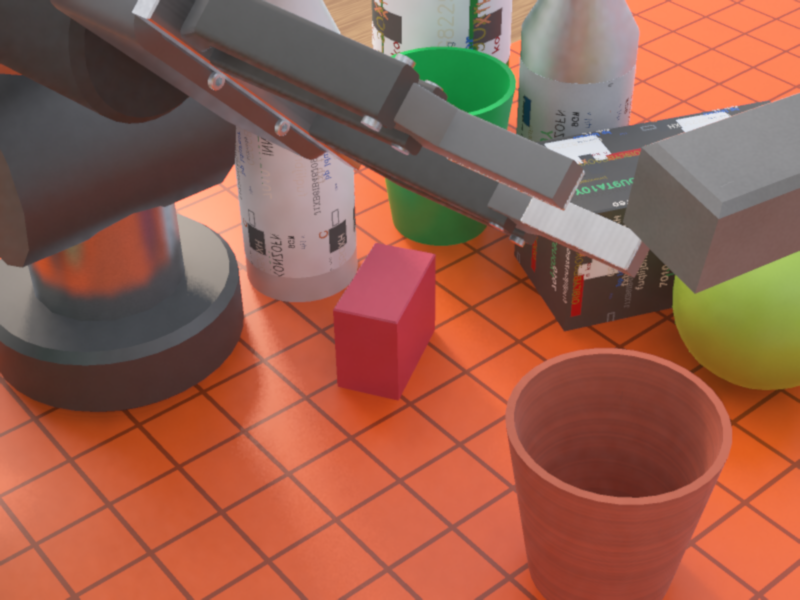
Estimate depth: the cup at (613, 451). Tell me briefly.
Its depth is about 492 millimetres.
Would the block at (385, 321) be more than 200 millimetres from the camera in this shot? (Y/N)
Y
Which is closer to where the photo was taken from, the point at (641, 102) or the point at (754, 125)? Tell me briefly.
The point at (754, 125) sits closer.
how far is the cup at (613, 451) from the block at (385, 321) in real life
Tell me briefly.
Approximately 112 millimetres.
